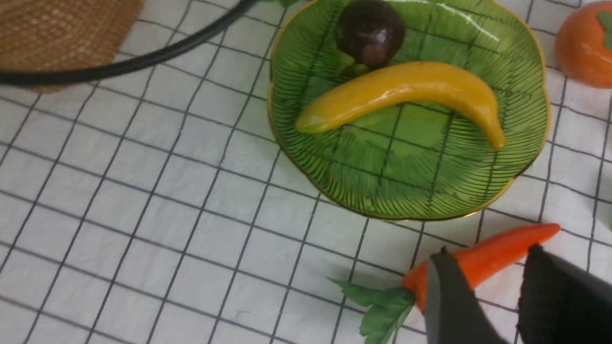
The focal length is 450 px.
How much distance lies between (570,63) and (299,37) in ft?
0.827

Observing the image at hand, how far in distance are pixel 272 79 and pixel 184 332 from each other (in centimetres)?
22.9

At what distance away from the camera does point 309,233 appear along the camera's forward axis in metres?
0.393

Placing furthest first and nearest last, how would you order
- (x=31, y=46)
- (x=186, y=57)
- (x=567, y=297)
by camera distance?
(x=186, y=57), (x=31, y=46), (x=567, y=297)

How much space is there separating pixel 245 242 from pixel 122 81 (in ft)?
0.668

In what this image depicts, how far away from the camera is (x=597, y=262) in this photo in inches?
14.99

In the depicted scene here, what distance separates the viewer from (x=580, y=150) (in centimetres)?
41.4

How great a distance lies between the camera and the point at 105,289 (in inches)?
15.07

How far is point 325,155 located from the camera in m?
0.414

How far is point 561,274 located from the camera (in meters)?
0.093

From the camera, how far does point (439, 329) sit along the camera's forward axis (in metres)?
0.082

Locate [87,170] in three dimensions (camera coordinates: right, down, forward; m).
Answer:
(-0.200, -0.001, 0.416)

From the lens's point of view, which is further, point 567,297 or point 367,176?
point 367,176

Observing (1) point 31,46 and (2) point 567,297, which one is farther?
(1) point 31,46

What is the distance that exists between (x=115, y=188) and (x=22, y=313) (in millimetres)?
126

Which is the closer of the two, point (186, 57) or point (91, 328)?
point (91, 328)

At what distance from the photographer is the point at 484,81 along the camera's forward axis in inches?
17.16

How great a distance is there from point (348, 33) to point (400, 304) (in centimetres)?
23.5

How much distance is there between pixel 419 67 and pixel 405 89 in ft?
0.080

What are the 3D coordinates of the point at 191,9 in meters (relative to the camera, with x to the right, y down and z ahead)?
(-0.118, -0.169, 0.472)

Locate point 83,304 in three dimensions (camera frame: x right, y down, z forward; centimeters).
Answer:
(-18.6, 11.1, 37.9)

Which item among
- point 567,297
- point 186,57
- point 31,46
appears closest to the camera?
point 567,297

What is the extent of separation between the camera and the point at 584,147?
41.5 cm
